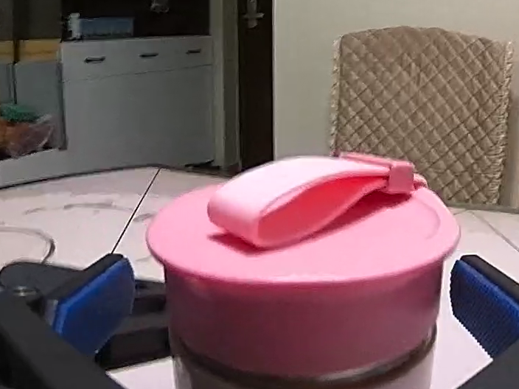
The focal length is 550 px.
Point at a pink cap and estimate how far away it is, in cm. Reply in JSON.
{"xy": [302, 266], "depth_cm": 12.6}
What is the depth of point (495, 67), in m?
1.164
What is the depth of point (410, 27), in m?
1.248
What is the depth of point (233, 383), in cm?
13.2
